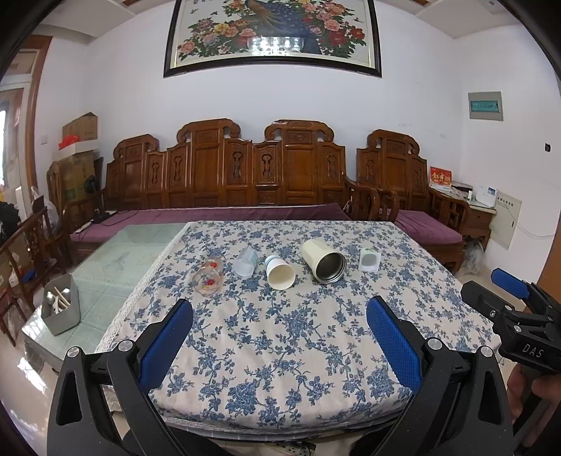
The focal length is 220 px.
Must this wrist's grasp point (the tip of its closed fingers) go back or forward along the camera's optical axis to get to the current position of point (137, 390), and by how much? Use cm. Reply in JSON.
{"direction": "back", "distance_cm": 8.6}

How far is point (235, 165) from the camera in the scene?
1.522 metres

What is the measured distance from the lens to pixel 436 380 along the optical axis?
4.6cm

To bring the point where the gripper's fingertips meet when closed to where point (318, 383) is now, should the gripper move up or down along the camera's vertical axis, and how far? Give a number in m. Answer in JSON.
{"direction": "down", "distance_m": 0.204}

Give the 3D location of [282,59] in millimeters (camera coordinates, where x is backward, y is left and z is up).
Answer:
(-1248, -18, 1385)

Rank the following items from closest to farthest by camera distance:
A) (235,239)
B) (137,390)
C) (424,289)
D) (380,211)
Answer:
(137,390) < (424,289) < (235,239) < (380,211)

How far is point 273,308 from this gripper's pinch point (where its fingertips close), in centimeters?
36.0

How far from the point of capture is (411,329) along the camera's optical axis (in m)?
0.078

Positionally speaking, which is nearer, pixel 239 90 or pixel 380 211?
pixel 380 211

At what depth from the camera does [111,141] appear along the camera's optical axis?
142.2 centimetres

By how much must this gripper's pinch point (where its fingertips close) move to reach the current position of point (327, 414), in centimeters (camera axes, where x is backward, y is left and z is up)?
(-11.4, -7.4, -23.7)

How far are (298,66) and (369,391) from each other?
6.197 ft

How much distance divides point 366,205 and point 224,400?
114.5 centimetres

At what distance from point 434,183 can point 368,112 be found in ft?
2.840

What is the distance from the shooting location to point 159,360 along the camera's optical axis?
0.229 feet

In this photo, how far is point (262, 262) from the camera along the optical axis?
64.2cm

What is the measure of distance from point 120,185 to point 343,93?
2058 mm

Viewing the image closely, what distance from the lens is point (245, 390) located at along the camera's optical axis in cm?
28.1

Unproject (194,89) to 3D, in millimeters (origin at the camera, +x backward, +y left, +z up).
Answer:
(-1326, 684, 1196)

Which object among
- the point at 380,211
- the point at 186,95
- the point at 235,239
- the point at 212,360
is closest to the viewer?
the point at 212,360

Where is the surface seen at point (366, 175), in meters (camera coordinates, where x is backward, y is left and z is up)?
(-1.559, -0.688, 0.500)

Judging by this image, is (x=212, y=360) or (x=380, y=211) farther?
(x=380, y=211)

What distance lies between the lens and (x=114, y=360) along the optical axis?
0.054 m

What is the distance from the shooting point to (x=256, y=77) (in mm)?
1319

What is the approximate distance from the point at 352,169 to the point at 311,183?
381 millimetres

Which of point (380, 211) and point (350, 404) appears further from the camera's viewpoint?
point (380, 211)

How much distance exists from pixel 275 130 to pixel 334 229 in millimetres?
1009
